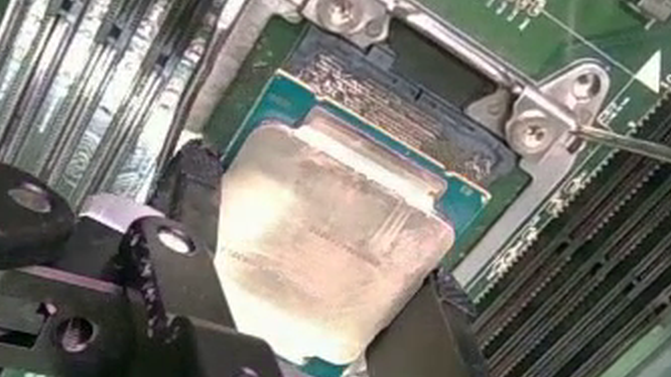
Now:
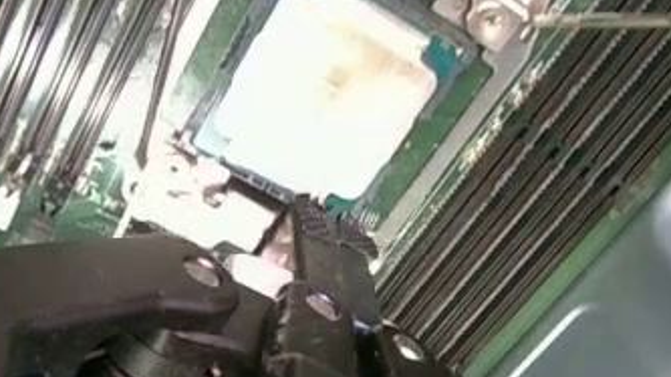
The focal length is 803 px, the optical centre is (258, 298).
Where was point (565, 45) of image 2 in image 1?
[614, 154]
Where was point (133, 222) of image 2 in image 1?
hidden
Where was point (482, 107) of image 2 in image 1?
[517, 216]
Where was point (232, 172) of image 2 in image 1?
hidden
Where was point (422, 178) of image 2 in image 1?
hidden
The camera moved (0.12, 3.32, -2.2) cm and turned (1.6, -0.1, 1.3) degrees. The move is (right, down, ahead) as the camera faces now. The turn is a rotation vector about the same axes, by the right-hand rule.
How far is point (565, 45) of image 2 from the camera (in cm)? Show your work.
In image 1: (614, 154)
Lens distortion: small
Without the rotation = (614, 154) rotated by (-1.6, 0.1, -1.3) degrees = (611, 169)
Disparity in y = 169 - 45 = 124 px
Pixels from centre = 169 - 298 = -129 px
Depth = (focal length · move down - pixels from centre · move ahead) / disparity = (803 · 3.32 - (-129) · (-2.2)) / 124 = (2665.96 - 283.8) / 124 = 2382.16 / 124 = 19.2 cm
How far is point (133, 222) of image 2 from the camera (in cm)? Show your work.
In image 1: hidden, so can't triangulate
Depth by eye ≈ 21.9 cm
